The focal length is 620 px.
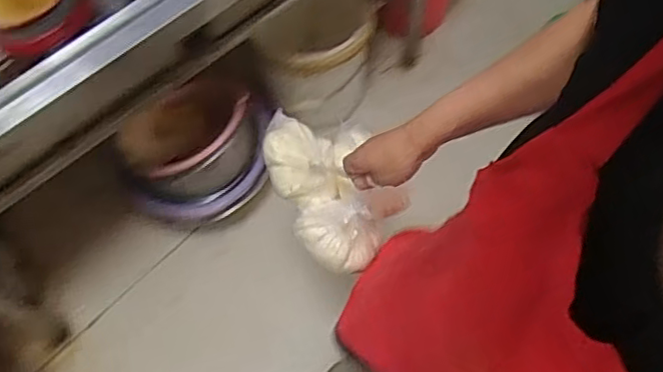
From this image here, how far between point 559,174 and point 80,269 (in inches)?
58.09

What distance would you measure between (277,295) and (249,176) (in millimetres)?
304

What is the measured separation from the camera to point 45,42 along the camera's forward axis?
104.9cm

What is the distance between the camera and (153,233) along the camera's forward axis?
154.7 cm

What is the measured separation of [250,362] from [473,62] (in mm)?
1038

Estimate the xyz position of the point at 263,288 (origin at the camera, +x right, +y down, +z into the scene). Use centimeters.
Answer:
(-16.5, 25.1, 152.2)

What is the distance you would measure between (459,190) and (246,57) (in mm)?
742

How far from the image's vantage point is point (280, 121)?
0.920 m

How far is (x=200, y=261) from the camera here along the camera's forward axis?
1.530 meters

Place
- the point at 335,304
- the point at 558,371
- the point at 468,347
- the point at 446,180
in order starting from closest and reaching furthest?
the point at 558,371 < the point at 468,347 < the point at 446,180 < the point at 335,304

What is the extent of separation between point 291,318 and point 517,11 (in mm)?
1093

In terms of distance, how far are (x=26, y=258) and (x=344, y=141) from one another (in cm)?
99.8

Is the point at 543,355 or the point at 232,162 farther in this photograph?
the point at 232,162

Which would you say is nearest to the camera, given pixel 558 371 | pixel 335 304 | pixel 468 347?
pixel 558 371

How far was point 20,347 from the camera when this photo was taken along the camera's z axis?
4.530 feet

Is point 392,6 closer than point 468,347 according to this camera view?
No

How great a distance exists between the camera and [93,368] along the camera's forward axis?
1.430 meters

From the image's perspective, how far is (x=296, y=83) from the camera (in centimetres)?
145.5

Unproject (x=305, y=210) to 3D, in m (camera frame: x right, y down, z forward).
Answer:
(-0.037, 0.035, 0.898)

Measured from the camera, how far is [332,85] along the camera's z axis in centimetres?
151.7

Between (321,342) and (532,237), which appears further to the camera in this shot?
(321,342)

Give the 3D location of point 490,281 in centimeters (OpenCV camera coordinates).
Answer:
(9.4, 5.7, 36.9)

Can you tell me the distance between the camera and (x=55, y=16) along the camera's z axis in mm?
1020
